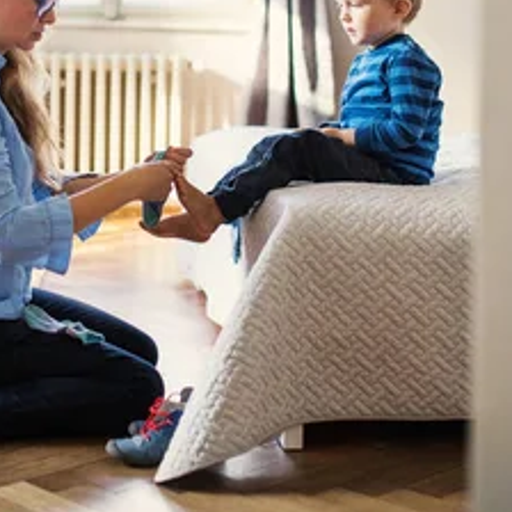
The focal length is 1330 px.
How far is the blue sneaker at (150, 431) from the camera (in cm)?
207.8
